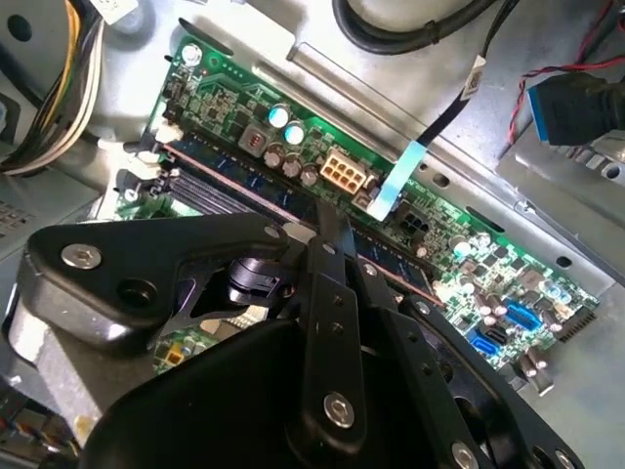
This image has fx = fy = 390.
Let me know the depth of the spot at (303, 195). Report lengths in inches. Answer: Around 6.9 inches.
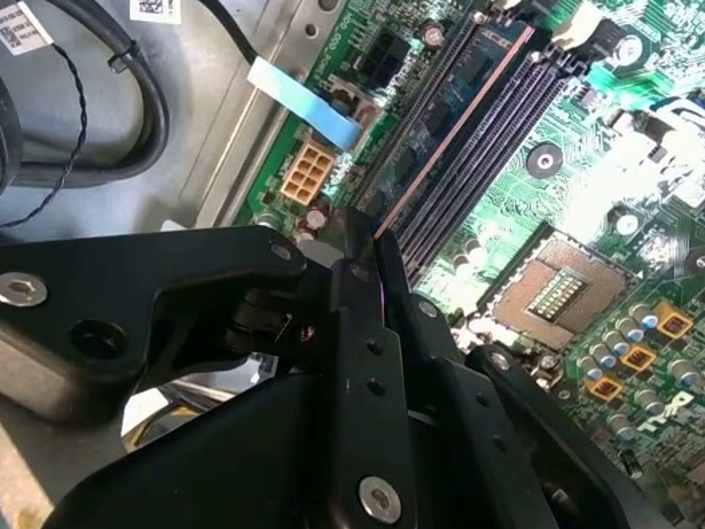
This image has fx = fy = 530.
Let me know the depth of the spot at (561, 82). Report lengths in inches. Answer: Around 6.2 inches.
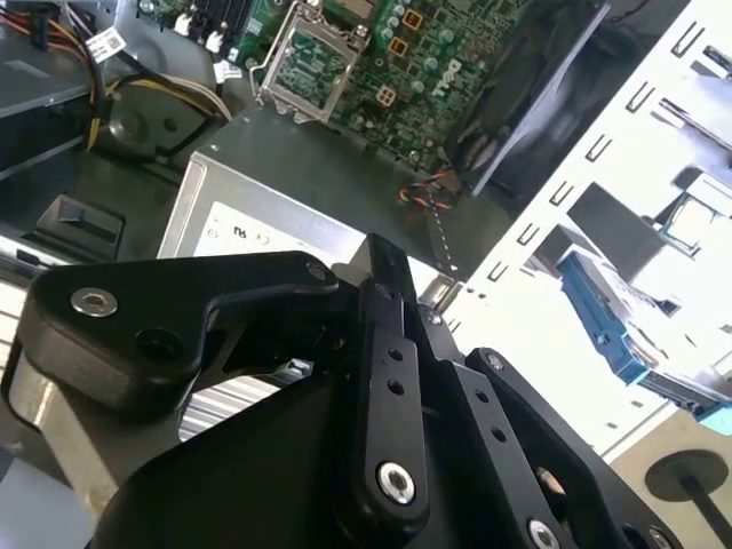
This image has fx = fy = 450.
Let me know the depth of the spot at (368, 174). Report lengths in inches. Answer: Around 11.8 inches.
